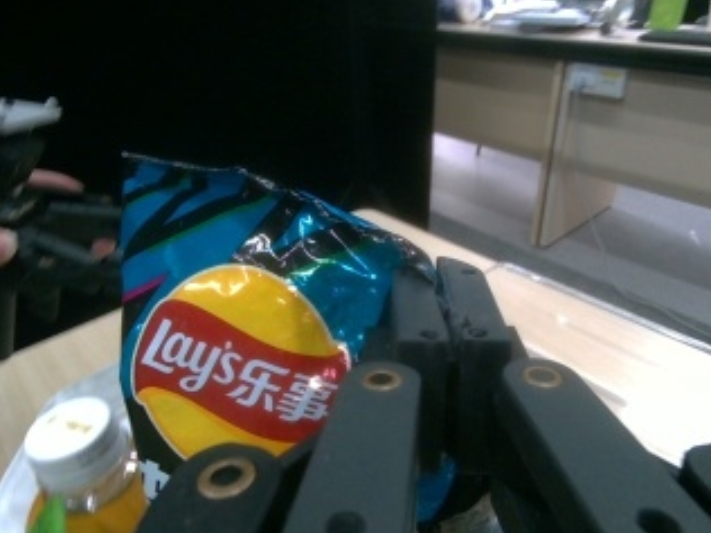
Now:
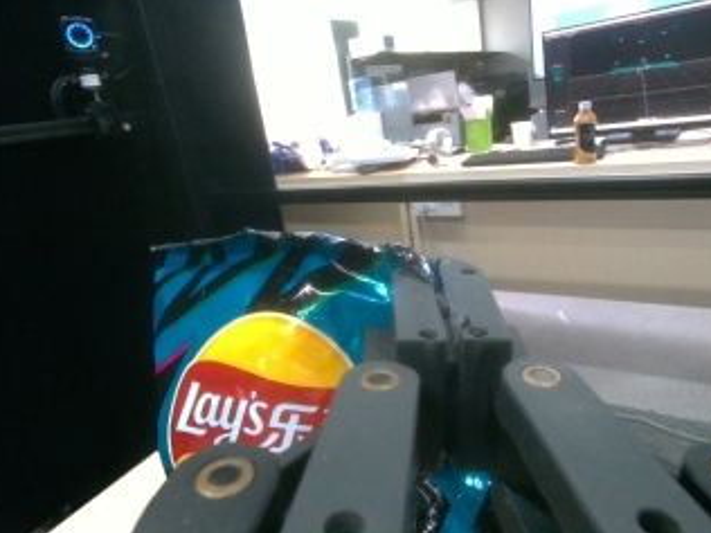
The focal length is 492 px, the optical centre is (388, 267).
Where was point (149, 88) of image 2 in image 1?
out of view
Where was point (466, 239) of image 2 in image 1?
[618, 125]
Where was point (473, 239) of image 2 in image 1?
[626, 126]
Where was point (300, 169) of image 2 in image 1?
[454, 20]
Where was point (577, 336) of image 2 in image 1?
[704, 258]
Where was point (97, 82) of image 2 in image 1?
out of view
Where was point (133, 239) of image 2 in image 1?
[290, 58]
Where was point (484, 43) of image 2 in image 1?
out of view
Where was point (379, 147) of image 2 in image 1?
[546, 7]
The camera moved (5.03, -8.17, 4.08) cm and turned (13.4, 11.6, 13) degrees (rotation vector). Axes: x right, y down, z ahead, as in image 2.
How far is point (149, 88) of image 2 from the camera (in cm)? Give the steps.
Same point in image 1: out of view, so can't triangulate
Depth by eye ≈ 128.1 cm
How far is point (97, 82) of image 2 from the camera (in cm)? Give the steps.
Same point in image 1: out of view, so can't triangulate
Depth by eye ≈ 119.3 cm
